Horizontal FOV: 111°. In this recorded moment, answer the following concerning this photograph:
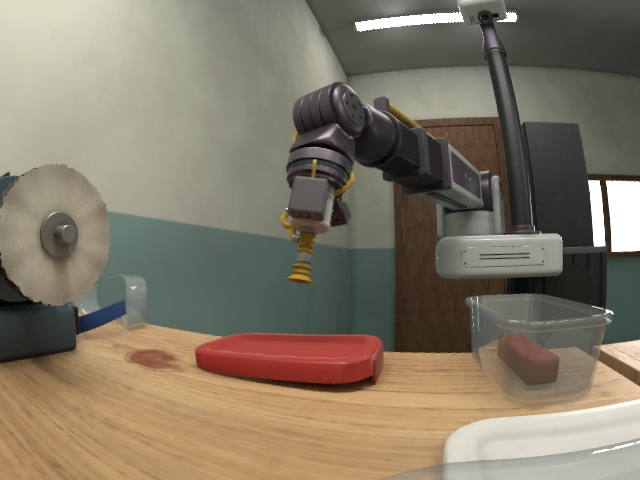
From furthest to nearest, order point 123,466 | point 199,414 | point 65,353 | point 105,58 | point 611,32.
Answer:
point 611,32
point 105,58
point 65,353
point 199,414
point 123,466

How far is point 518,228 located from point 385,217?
6.689 ft

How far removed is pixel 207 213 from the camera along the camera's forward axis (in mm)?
957

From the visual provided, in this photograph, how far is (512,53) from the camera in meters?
2.15

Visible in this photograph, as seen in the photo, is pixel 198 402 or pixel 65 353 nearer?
pixel 198 402

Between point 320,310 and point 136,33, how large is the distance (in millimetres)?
1684

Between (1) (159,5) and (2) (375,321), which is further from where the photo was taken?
(2) (375,321)

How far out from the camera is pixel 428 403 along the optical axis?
0.20 metres

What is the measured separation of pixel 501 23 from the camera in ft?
5.93

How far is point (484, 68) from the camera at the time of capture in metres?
2.42

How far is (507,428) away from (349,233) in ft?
8.46

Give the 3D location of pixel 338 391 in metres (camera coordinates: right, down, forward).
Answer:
(0.014, 0.114, 0.231)

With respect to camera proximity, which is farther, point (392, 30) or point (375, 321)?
point (375, 321)

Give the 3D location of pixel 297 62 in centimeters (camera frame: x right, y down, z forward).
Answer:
(-12.6, -99.3, 166.6)

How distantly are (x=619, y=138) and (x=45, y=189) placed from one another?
3.48m

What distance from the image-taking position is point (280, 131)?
1461 millimetres

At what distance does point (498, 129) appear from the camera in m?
2.35

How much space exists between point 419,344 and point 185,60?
2.46 m

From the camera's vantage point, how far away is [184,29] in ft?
2.61

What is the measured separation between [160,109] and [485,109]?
2583mm

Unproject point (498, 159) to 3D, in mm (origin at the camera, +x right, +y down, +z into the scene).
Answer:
(1438, -649, 2344)

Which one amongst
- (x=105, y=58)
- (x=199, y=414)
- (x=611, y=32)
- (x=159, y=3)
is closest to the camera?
(x=199, y=414)

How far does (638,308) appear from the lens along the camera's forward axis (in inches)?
73.12
